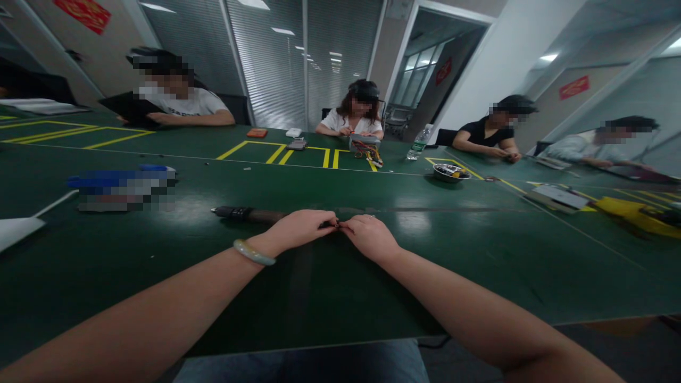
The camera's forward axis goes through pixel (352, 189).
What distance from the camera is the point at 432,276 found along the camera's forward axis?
0.248 m

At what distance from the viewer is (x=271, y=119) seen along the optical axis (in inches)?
106.83

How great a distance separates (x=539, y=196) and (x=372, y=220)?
776mm

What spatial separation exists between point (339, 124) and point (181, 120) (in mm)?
883

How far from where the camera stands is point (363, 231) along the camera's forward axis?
0.966ft

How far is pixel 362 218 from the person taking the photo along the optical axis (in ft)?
1.068

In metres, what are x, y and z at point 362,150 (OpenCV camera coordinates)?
(0.050, -0.255, 0.802)

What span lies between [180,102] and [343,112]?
100.2 centimetres

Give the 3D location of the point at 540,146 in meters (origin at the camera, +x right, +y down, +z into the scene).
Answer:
(2.020, -0.620, 1.765)

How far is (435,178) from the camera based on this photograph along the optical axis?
28.72 inches

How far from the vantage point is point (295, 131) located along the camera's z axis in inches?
38.24

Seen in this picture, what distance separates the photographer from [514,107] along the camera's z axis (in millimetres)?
1040

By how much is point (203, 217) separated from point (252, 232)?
0.119 metres

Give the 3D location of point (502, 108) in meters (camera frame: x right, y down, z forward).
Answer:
(1.017, -0.736, 1.112)

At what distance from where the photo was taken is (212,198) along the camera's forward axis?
0.426 m

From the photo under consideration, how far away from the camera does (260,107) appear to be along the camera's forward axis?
253.6 centimetres
